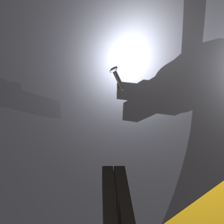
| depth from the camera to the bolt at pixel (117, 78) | 0.18 meters |
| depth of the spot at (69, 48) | 0.18 meters |
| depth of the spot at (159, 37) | 0.16 meters |
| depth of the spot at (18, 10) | 0.17 meters |
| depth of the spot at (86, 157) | 0.23 meters |
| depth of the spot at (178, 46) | 0.16 meters |
